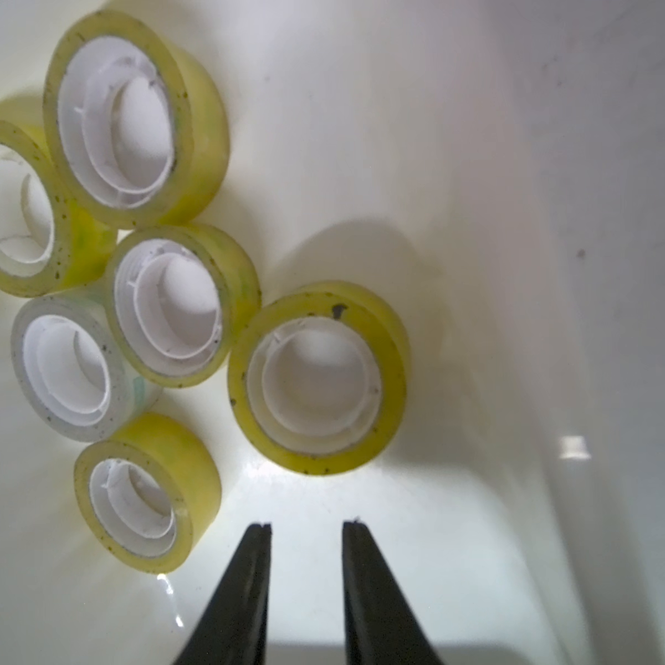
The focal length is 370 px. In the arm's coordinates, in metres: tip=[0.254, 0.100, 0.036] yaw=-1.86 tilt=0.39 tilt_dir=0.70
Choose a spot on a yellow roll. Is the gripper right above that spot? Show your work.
Yellow roll: pixel (173, 486)
Spot straight below the gripper: (330, 476)
Offset right in the image ≈ -0.046 m
Offset up in the image ≈ -0.001 m
Image right, in the arm's axes = (cos(yaw), sin(yaw)) = (cos(-1.86), sin(-1.86)) = (-0.285, -0.958)
Image up, in the arm's axes = (-sin(yaw), cos(yaw)) = (0.958, -0.285)
Move = offset right * image right + offset up * image up = -0.046 * (-0.285, -0.958) + (-0.001) * (0.958, -0.285) = (0.012, 0.044) m
Target = tip + move = (0.254, 0.100) + (0.012, 0.044) = (0.266, 0.144) m
Distance to move = sqrt(0.012^2 + 0.044^2) = 0.046 m
Lined up (within 0.02 m)? 0.046 >= 0.02, so no
